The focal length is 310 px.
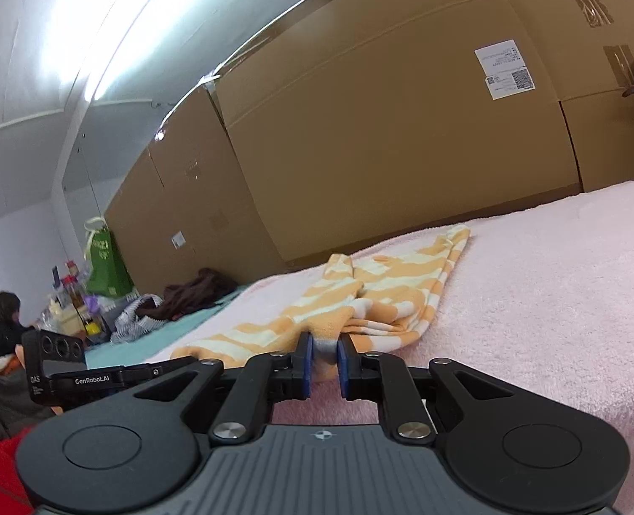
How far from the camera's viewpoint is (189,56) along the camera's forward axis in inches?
64.44

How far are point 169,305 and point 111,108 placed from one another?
5.254ft

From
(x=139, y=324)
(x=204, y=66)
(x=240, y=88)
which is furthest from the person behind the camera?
(x=204, y=66)

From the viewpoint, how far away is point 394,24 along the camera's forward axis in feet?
1.349

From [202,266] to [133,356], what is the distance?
0.374 meters

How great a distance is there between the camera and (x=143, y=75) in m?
1.514

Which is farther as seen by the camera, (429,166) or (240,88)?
(240,88)

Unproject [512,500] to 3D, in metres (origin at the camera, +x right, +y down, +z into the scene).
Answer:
(0.032, 0.040, 0.033)

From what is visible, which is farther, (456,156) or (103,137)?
(103,137)

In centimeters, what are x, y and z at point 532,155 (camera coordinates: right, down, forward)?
(34.1, -16.6, 39.6)

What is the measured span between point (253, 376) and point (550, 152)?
0.527 meters

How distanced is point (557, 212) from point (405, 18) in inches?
15.35

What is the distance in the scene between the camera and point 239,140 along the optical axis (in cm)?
65.0

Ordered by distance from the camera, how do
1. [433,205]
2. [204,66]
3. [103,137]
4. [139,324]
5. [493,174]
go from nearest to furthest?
[493,174] < [433,205] < [139,324] < [103,137] < [204,66]

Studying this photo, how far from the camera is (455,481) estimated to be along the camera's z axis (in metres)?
0.042

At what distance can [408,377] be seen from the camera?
80 millimetres

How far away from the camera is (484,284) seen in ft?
0.914

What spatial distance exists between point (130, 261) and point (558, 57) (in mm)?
1463

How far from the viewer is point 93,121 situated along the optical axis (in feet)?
4.547

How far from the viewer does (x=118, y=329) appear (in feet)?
2.775

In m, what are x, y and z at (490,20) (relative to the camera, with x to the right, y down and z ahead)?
(0.269, -0.379, 0.333)

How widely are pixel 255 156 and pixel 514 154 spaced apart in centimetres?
50.4

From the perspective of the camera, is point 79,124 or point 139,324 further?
point 79,124
